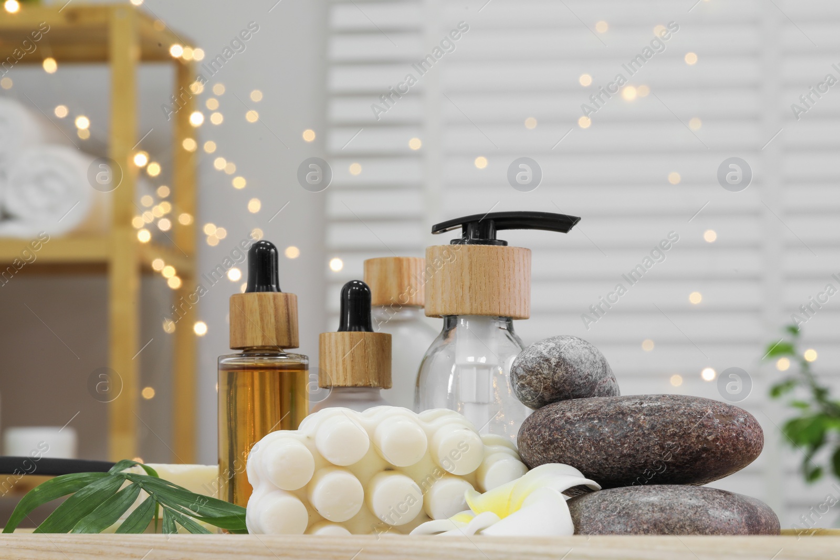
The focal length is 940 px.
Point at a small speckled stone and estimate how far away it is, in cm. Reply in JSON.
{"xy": [642, 438], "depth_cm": 32.1}
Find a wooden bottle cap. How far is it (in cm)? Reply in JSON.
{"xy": [478, 281], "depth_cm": 38.8}
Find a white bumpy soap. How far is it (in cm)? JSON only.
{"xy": [372, 472], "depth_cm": 32.4}
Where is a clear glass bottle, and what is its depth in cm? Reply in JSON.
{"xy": [480, 317], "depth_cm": 40.1}
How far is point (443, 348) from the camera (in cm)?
40.9
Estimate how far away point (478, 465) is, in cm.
33.5
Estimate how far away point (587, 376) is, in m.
0.357
